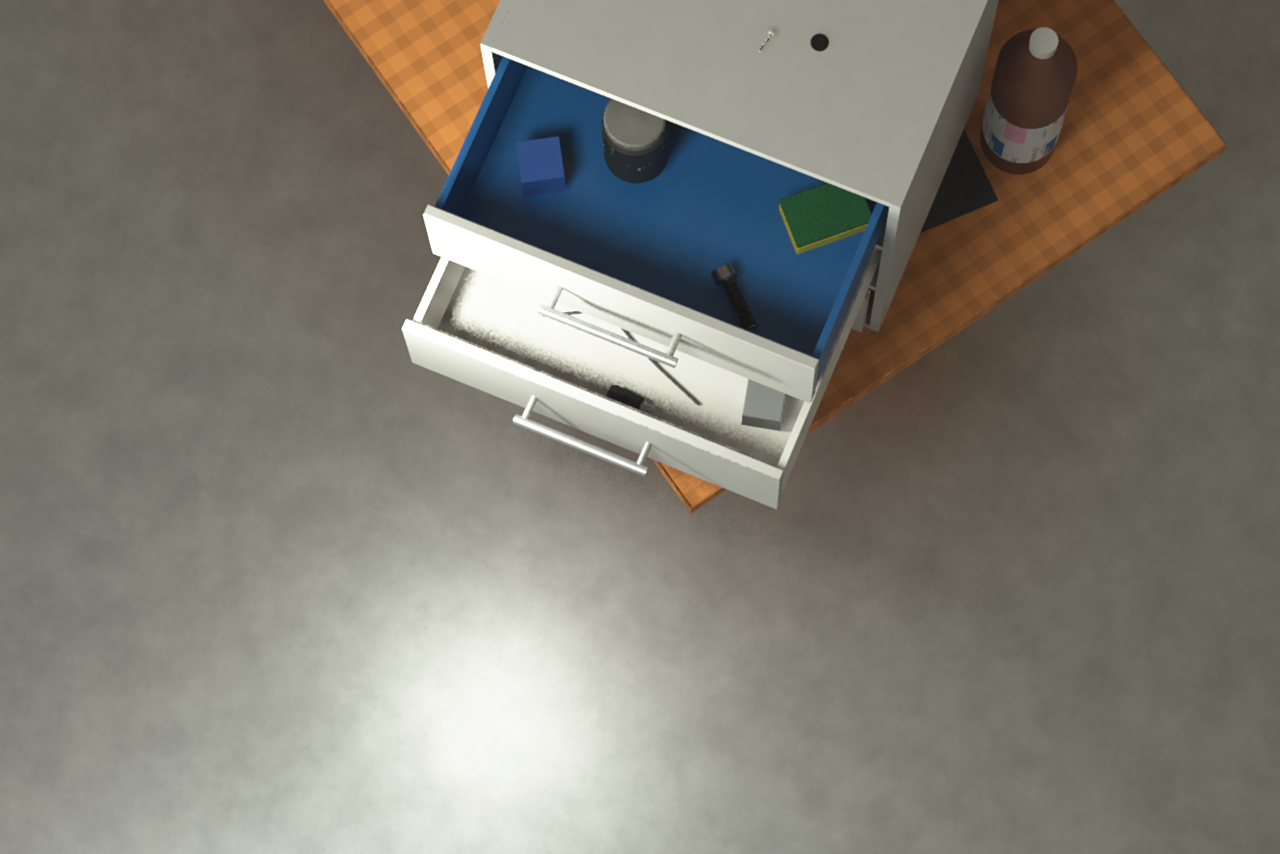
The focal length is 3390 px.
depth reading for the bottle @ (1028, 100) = 3.67 metres
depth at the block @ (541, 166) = 3.54 metres
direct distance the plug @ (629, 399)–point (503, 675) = 0.92 metres
